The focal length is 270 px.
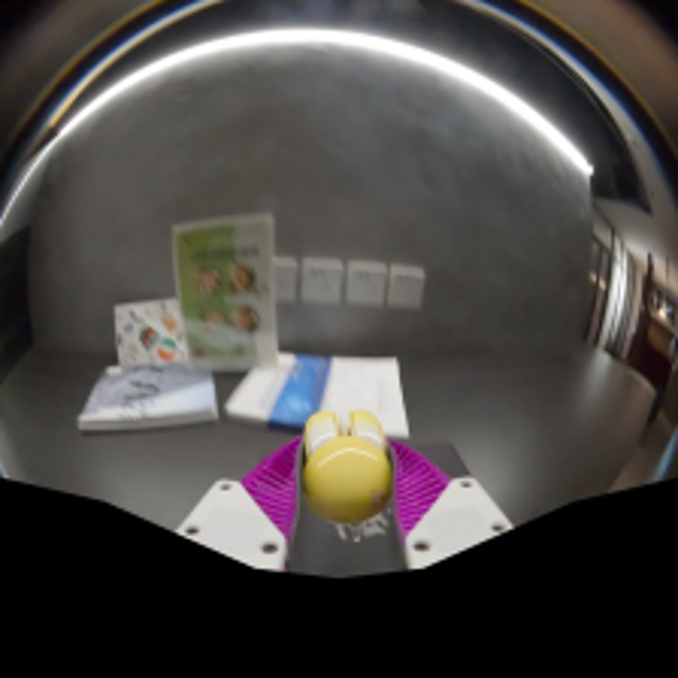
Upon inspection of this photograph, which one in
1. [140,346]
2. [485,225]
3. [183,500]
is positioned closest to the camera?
[183,500]

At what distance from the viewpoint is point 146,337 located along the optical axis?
1.682 feet

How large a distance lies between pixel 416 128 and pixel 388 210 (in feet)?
0.820

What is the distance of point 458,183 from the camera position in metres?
0.546

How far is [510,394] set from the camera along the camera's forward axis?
550 mm

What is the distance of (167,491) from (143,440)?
12.1 cm

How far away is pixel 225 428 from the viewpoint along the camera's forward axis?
1.275 ft

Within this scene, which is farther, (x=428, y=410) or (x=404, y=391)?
(x=404, y=391)

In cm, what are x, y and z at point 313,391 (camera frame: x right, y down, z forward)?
(-4.8, 9.8, 47.6)

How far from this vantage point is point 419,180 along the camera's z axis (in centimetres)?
53.3

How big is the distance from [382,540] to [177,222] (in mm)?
695

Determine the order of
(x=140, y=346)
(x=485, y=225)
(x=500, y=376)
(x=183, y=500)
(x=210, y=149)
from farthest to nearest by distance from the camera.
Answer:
(x=500, y=376) → (x=485, y=225) → (x=140, y=346) → (x=210, y=149) → (x=183, y=500)

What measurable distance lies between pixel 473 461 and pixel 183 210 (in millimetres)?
763

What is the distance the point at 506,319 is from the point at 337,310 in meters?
0.544

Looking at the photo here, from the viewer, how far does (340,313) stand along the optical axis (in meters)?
0.626

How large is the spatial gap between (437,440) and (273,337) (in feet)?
1.229

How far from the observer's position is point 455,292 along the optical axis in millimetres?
656

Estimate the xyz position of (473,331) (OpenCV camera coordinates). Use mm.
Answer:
(396, -20, 712)

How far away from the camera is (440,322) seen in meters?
0.682

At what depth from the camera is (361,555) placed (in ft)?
0.693

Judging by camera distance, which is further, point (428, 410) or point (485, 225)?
point (485, 225)

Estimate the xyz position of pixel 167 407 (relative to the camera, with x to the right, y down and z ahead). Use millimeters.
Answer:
(-306, 123, 387)

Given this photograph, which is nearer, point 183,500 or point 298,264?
point 183,500
